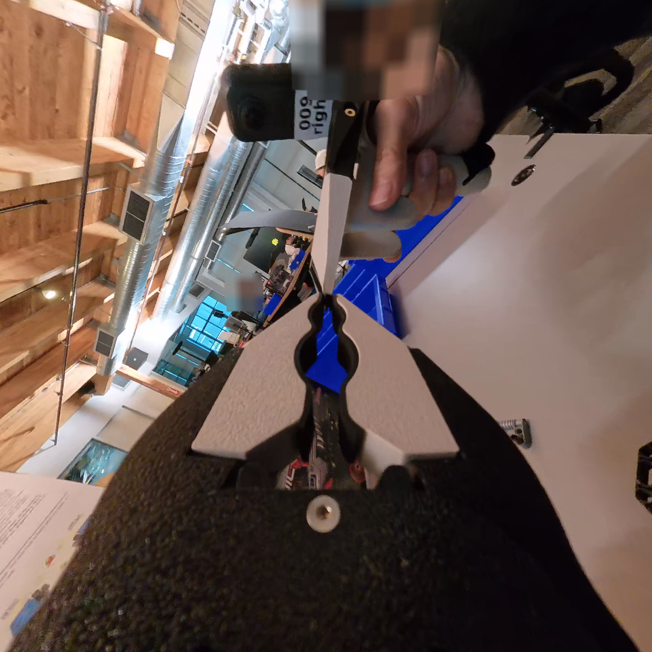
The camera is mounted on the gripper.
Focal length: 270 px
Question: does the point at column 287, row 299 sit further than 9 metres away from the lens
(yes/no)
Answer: No

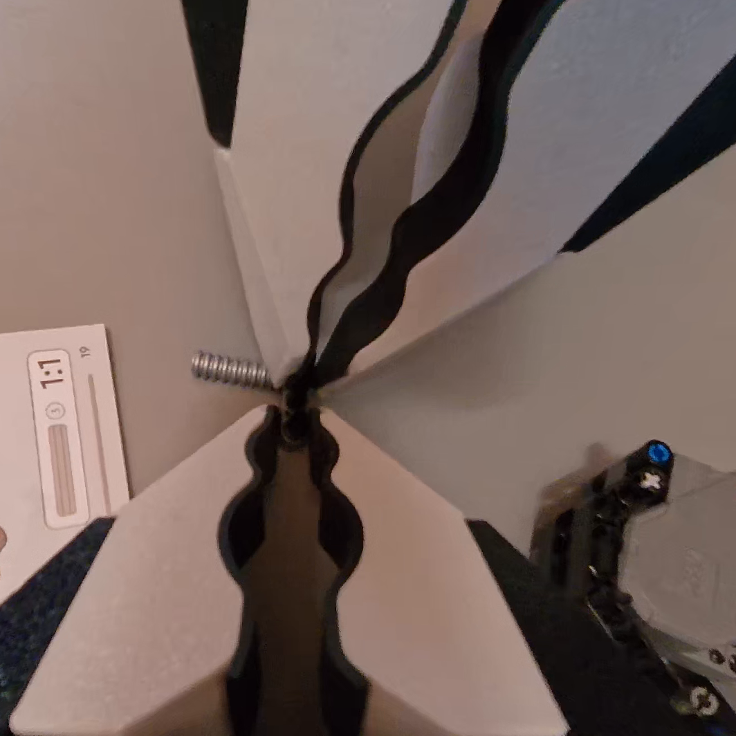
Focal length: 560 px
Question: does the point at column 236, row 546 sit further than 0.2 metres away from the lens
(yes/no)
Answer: No

